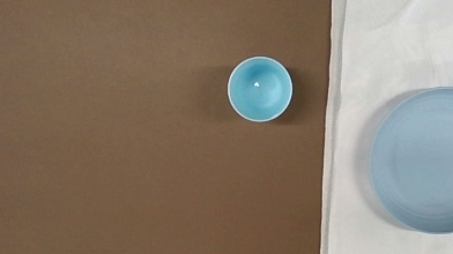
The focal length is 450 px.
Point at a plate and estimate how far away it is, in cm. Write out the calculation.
Location: (444, 150)
Edges: (443, 88), (443, 232)
Apparent span = 232 − 88 = 144 px
Physical span ≈ 19.7 cm
Depth = focal length × physical span / apparent span = 450 × 19.7 / 144 = 61.6 cm
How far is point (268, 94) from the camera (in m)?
0.60
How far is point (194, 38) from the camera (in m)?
0.60
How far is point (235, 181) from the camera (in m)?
0.62
